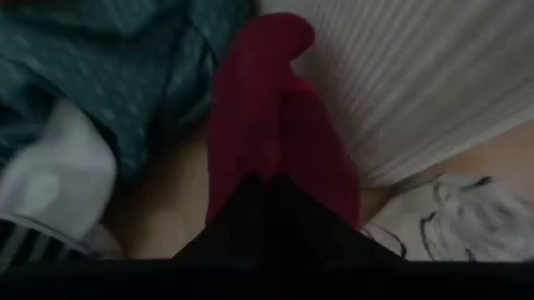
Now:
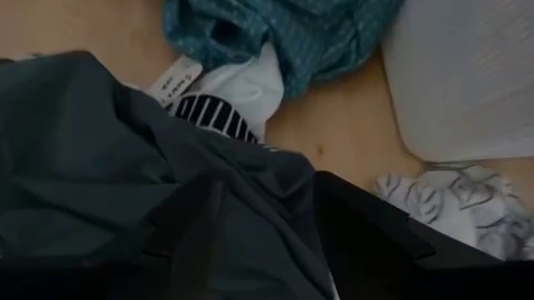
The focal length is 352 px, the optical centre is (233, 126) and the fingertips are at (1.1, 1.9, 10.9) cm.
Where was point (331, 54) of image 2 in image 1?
[181, 84]
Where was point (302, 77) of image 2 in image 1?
[125, 134]
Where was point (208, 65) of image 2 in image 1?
out of view
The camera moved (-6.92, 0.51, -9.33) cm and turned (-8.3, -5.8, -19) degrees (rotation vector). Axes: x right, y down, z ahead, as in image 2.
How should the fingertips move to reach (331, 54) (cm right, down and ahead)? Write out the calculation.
Match in image 1: (181, 84)
Lens distortion: small
With the camera's turn undone = (181, 84) rotated by (8.3, 5.8, 19) degrees = (241, 23)
Parallax in x = 241 - 331 = -90 px
Pixels from centre = 241 - 233 = 8 px
Depth = (focal length * move right - pixels from centre * move ahead) / parallax = (352 * (-6.92) - 8 * (-9.33)) / (-90) = (-2435.84 - (-74.64)) / (-90) = -2361.2 / (-90) = 26.2 cm
Right of the camera = (x - centre x) * depth / focal length = (331 - 233) * 26.2 / 352 = 7.3 cm
Down from the camera = (y - centre y) * depth / focal length = (54 - 126) * 26.2 / 352 = -5.4 cm
From the fingertips = (right, down, depth) - fingertips = (7.3, -5.4, 26.2) - (1.1, 1.9, 10.9) = (6.2, -7.3, 15.3) cm
Between the fingers? no
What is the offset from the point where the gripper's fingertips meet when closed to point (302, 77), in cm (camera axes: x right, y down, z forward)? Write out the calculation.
Match in image 1: (125, 134)
Lens distortion: small
With the camera's turn undone = (125, 134) rotated by (8.3, 5.8, 19) degrees = (173, 55)
Parallax in x = 173 - 302 = -129 px
Pixels from centre = 173 - 233 = -60 px
Depth = (focal length * move right - pixels from centre * move ahead) / parallax = (352 * (-6.92) - (-60) * (-9.33)) / (-129) = (-2435.84 - 559.8) / (-129) = -2995.64 / (-129) = 23.2 cm
Right of the camera = (x - centre x) * depth / focal length = (302 - 233) * 23.2 / 352 = 4.5 cm
Down from the camera = (y - centre y) * depth / focal length = (77 - 126) * 23.2 / 352 = -3.2 cm
From the fingertips = (right, down, depth) - fingertips = (4.5, -3.2, 23.2) - (1.1, 1.9, 10.9) = (3.4, -5.1, 12.3) cm
Between the fingers? no
